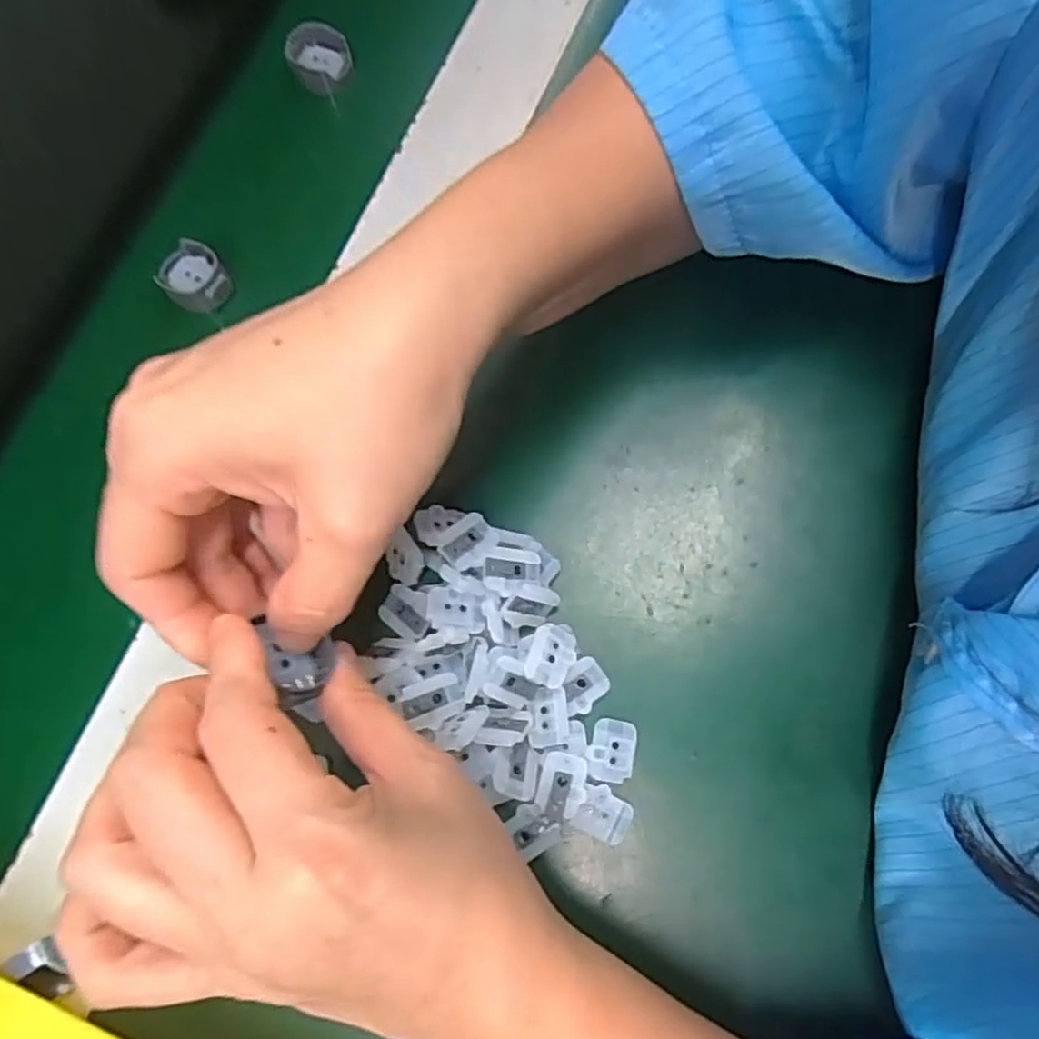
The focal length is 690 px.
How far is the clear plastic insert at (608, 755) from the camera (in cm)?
24.4
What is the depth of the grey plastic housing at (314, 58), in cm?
32.5
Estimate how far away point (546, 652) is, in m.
0.239
